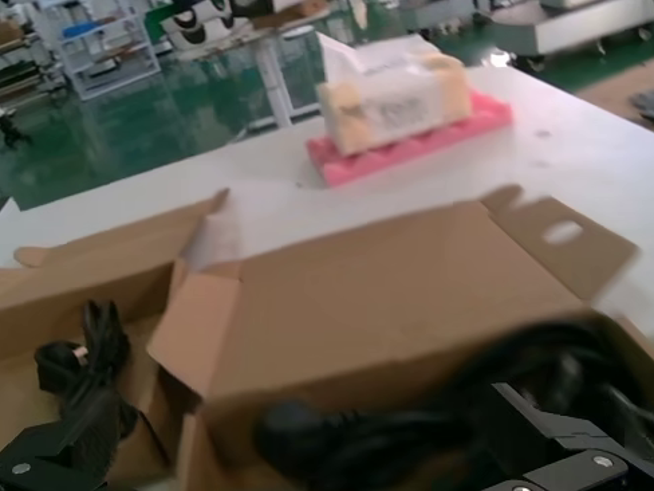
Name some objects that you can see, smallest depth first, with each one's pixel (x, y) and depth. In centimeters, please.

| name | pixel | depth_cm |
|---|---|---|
| tissue pack | [378, 94] | 57.0 |
| pink foam tray | [489, 114] | 59.4 |

